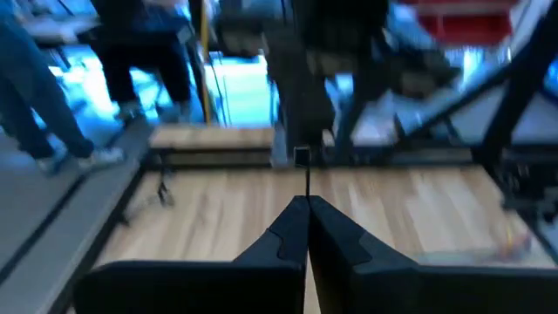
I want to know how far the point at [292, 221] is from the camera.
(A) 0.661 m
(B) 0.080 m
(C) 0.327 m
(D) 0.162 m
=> B
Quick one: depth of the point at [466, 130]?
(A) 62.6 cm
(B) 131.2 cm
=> A
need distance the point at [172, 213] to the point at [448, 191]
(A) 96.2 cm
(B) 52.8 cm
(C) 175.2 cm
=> B
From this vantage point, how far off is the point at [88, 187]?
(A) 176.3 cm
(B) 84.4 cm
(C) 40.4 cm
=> A
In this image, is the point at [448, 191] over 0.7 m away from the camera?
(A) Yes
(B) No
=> B
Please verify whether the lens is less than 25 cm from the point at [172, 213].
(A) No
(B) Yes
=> A
